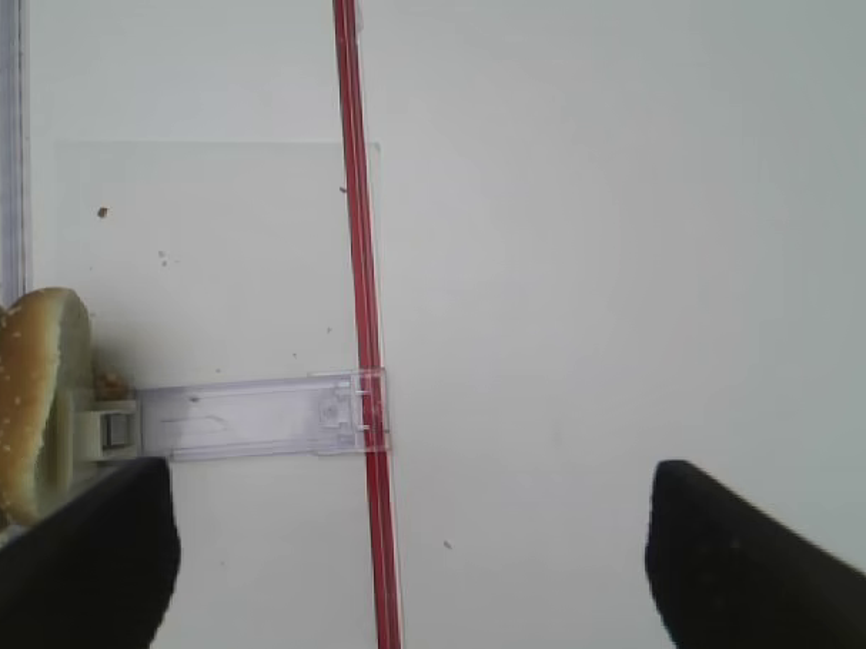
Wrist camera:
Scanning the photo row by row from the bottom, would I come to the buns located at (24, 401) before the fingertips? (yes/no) No.
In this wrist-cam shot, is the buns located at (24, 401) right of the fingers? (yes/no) no
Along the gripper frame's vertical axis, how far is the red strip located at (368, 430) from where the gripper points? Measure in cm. The gripper should go 9.4cm down.
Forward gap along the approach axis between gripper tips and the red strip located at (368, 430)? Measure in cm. Close to 18.7cm.
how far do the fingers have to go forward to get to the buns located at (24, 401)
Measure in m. I'd say 0.116m.
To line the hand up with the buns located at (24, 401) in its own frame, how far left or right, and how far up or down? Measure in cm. You'd move 13.2cm to the left and 4.0cm down.
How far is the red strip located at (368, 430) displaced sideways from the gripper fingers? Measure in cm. Just about 2.0cm to the left.
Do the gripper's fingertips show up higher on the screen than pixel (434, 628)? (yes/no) Yes.
